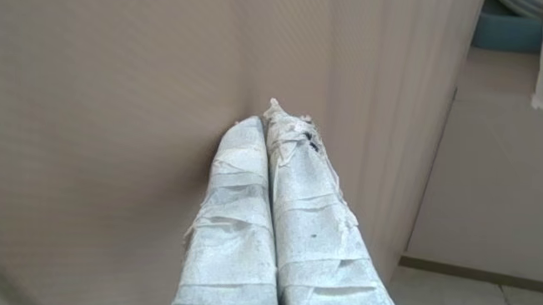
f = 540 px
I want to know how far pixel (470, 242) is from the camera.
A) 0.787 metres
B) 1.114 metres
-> A) 0.787 metres
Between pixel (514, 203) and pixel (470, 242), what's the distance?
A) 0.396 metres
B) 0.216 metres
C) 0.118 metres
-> C) 0.118 metres
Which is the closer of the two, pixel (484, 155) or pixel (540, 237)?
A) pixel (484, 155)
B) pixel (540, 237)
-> A) pixel (484, 155)
